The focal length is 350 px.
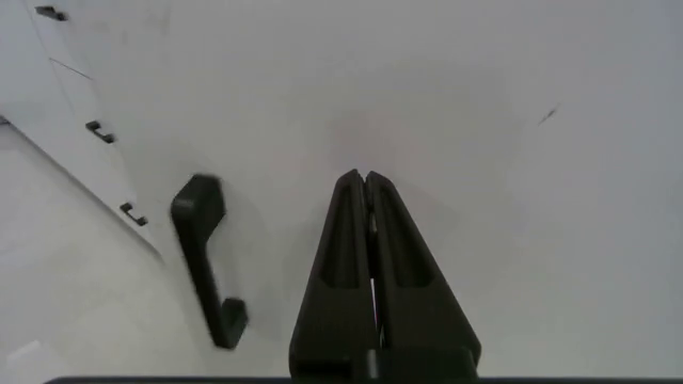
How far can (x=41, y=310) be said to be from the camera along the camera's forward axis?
2.829ft

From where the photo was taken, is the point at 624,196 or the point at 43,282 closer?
the point at 624,196

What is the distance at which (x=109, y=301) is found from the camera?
875mm

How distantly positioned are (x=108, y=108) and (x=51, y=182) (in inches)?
37.28

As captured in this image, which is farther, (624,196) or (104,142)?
(104,142)

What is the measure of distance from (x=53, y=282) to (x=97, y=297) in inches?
6.38

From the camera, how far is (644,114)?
161 millimetres

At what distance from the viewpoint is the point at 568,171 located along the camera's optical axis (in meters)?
0.192

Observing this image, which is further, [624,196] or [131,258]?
[131,258]

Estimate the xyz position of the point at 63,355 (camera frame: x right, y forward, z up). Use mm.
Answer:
(-616, 769, -355)

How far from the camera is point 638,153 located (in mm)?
170

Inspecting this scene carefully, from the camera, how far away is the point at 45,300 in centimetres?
88.8

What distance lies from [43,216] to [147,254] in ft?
1.580

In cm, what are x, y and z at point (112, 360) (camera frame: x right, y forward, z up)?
(-49.8, 75.6, -35.9)

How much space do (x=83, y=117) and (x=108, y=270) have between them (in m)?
0.416

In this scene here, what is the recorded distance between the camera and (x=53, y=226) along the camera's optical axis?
43.50 inches

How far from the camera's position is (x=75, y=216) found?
1140mm

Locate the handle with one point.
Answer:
(197,256)

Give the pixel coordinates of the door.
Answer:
[512, 117]
